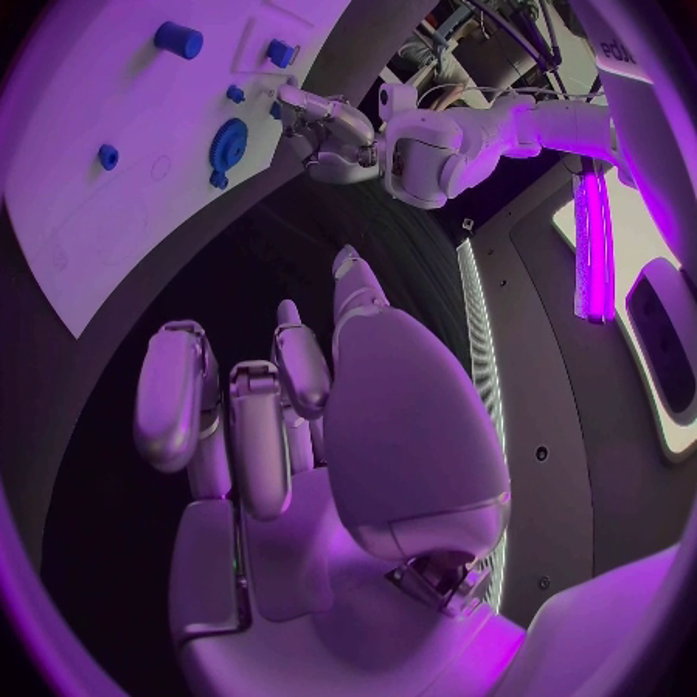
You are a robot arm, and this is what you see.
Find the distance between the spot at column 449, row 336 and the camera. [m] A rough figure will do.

1.5 meters

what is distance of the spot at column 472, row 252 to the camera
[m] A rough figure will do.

2.4 meters

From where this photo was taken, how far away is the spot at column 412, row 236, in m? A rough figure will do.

1.7 meters

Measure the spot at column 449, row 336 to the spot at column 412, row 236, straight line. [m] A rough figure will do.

0.8 meters

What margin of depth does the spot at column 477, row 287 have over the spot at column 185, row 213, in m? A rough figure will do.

1.8 meters

